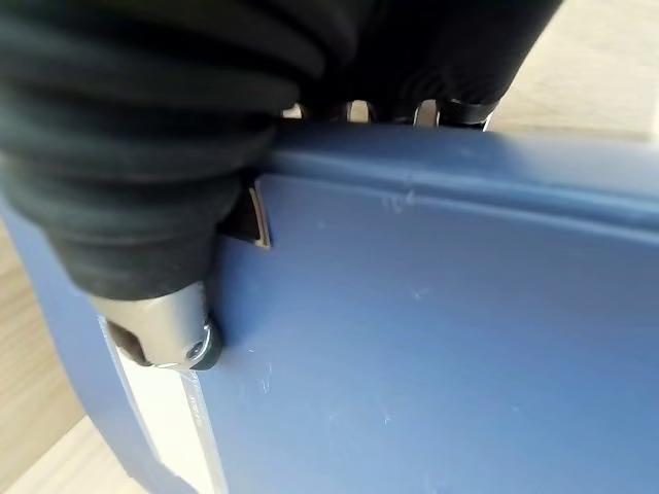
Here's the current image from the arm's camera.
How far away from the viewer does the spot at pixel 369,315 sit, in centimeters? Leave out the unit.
7.5
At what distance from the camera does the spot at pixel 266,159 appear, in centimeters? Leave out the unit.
7.0
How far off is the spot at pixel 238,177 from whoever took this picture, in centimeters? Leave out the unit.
7.2
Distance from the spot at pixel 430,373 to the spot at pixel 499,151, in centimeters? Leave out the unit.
5.0
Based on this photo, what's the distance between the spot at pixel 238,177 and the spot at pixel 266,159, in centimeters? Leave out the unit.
0.8
